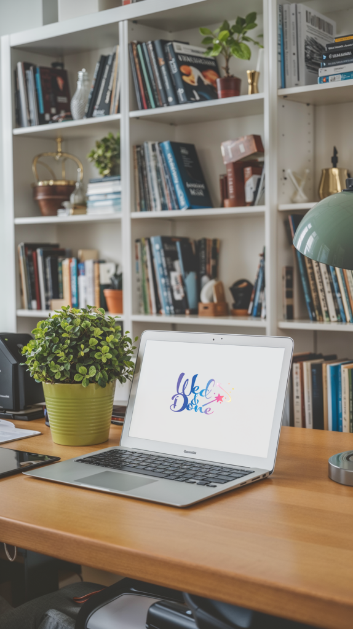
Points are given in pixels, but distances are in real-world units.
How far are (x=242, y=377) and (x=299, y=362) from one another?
79cm

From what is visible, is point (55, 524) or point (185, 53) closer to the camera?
point (55, 524)

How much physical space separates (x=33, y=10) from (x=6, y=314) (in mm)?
1355

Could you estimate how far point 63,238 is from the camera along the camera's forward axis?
2.86 m

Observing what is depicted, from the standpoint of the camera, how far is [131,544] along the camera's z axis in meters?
0.83

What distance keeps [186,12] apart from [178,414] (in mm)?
1612

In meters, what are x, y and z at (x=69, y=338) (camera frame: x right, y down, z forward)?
(-0.23, 0.05, 1.34)

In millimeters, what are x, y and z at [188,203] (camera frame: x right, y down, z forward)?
(44, -407, 2230)

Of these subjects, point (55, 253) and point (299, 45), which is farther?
point (55, 253)

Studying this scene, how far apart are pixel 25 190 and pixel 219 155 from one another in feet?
2.93

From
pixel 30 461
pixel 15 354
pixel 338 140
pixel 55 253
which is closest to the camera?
pixel 30 461

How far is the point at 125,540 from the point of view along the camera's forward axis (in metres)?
0.85

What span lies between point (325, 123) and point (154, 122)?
0.66 m

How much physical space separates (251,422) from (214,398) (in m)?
0.10

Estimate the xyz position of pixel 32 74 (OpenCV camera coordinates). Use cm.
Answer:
(-61, -102, 260)

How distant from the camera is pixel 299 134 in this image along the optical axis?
209cm

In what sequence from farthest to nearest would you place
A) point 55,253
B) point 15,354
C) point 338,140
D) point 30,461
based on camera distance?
point 55,253 > point 338,140 > point 15,354 > point 30,461

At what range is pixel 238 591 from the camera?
741 mm

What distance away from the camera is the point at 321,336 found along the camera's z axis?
7.17 ft

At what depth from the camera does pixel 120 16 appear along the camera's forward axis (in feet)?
7.40

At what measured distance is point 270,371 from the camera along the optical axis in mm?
1167

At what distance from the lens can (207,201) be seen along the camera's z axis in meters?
2.32

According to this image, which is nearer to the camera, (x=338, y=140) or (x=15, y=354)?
(x=15, y=354)
